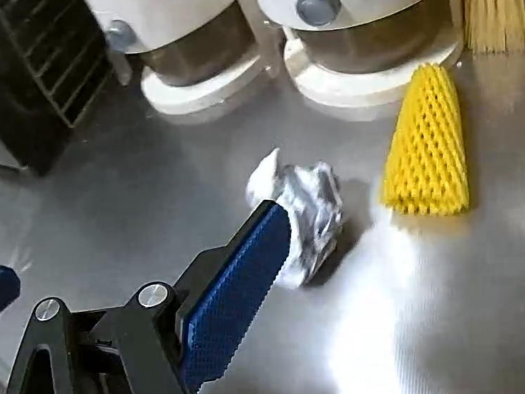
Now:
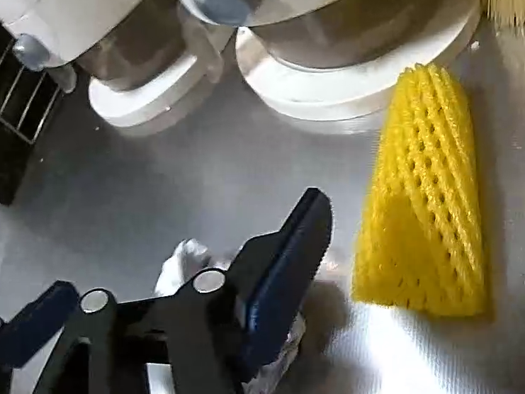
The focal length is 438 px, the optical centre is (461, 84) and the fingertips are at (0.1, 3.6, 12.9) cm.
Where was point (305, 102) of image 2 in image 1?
[342, 92]
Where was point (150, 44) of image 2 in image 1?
[211, 49]
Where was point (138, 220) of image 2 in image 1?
[178, 191]
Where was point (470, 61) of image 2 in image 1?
[457, 74]
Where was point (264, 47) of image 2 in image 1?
[309, 59]
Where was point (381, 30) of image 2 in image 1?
[400, 49]
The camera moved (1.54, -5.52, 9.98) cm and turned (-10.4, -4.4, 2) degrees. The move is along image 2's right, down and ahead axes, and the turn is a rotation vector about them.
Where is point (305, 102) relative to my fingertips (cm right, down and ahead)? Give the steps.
In image 1: (342, 92)
Lens distortion: small
With the camera's turn undone = (342, 92) rotated by (10.4, 4.4, -2) degrees = (375, 16)
Parallax in y = 16 − 102 = -86 px
Pixels from centre = 16 − 84 = -68 px
Depth = (focal length × move down − pixels from centre × move ahead) / parallax = (438 × (-5.52) − (-68) × 9.98) / (-86) = (-2417.76 − (-678.64)) / (-86) = -1739.12 / (-86) = 20.2 cm
Right of the camera ≈ -7.6 cm
Down from the camera ≈ 0.9 cm
From the fingertips = (right, down, depth) − fingertips = (-7.6, 0.9, 20.2) − (0.1, 3.6, 12.9) = (-7.7, -2.7, 7.3) cm
Between the fingers? no
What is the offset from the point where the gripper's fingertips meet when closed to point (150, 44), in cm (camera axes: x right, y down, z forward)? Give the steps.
In image 1: (211, 49)
Lens distortion: too large to triangulate
Depth by eye ≈ 22.6 cm
Right of the camera ≈ -19.8 cm
Down from the camera ≈ -2.5 cm
From the fingertips = (right, down, depth) − fingertips = (-19.8, -2.5, 22.6) − (0.1, 3.6, 12.9) = (-19.9, -6.1, 9.7) cm
Between the fingers? no
